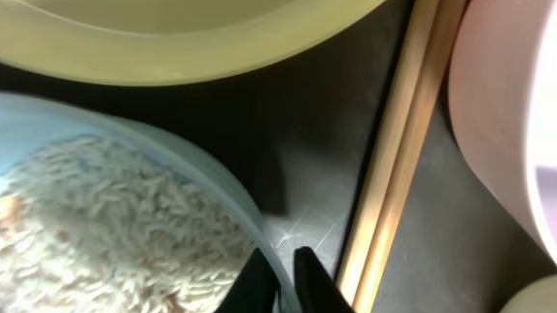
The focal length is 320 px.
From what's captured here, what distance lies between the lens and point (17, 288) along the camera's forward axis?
0.10m

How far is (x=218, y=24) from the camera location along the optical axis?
3.44 inches

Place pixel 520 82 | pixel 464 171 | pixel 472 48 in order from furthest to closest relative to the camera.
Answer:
pixel 464 171, pixel 472 48, pixel 520 82

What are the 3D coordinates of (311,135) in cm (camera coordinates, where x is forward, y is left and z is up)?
(10.3, -1.1, 0.7)

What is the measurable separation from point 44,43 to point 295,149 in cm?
7.4

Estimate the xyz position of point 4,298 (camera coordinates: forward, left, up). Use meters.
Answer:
(0.103, 0.089, -0.046)

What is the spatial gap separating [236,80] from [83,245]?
71 mm

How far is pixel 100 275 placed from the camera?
0.10 m

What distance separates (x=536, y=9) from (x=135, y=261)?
0.12 meters

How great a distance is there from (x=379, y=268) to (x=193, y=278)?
68 millimetres

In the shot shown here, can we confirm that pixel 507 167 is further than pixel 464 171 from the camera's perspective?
No

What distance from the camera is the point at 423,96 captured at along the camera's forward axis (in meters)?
0.10

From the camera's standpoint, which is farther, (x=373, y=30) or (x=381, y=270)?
(x=381, y=270)

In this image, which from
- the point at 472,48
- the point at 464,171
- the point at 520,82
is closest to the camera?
the point at 520,82

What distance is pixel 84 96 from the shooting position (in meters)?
0.09

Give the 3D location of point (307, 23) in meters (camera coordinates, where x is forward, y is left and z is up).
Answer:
(0.081, -0.008, 0.035)

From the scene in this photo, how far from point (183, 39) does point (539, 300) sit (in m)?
0.16

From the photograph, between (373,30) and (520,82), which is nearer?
(520,82)

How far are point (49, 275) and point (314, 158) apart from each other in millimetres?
94

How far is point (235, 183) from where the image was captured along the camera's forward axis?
0.10m

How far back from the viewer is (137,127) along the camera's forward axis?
0.09 metres

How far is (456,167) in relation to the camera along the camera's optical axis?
0.11 meters

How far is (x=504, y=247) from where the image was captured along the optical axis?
12.3 cm
